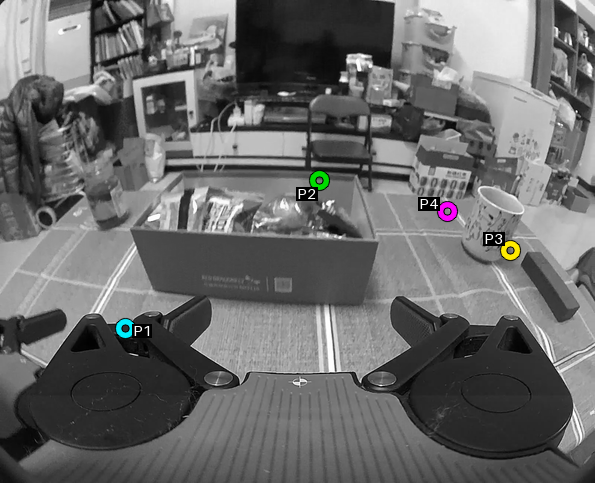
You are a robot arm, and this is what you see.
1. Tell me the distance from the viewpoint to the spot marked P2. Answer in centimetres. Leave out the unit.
42.3
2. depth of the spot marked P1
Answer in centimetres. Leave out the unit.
7.8
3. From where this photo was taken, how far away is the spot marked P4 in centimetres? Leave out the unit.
55.8
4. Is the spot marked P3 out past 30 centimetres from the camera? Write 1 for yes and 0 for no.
1
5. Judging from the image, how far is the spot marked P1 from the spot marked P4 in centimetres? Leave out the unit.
61.9
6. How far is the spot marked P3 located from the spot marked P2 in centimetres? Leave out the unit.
41.0
